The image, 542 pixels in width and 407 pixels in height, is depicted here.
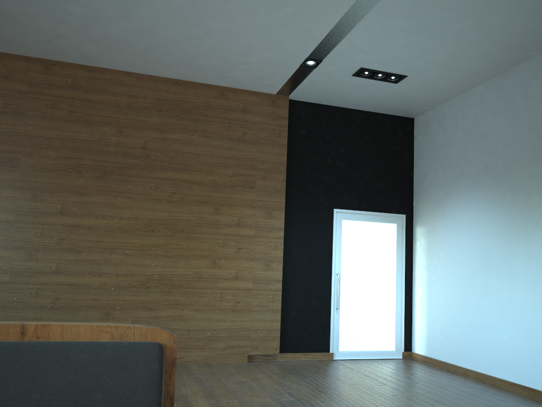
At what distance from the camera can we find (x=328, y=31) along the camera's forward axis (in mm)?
4864

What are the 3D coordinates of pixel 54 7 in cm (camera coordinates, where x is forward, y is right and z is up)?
(463, -214, 215)

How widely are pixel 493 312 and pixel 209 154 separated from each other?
4.06 m

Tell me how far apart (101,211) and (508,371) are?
5146 mm

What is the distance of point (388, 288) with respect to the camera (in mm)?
7063

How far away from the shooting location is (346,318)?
22.4 feet

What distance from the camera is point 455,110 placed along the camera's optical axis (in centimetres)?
646

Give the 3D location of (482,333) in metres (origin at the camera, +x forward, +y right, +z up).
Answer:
(5.70, 2.57, -1.32)

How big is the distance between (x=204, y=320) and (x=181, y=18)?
11.8 ft

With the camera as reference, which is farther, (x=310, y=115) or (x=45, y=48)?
(x=310, y=115)

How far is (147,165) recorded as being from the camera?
6056 millimetres

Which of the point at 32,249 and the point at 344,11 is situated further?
the point at 32,249

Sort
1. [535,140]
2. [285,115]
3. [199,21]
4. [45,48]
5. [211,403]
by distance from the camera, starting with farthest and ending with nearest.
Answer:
[285,115], [45,48], [535,140], [199,21], [211,403]

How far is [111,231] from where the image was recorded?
19.2 ft

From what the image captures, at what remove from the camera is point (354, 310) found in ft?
22.5

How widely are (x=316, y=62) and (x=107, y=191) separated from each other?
3.02 m

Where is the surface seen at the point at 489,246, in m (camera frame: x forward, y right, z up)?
(5.68, 2.65, -0.25)

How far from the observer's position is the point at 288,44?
519 cm

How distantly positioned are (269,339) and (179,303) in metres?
1.32

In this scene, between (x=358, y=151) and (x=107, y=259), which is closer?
(x=107, y=259)

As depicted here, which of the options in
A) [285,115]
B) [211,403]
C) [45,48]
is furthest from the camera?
[285,115]

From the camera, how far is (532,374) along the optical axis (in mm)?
4966

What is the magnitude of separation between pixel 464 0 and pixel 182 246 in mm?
4142
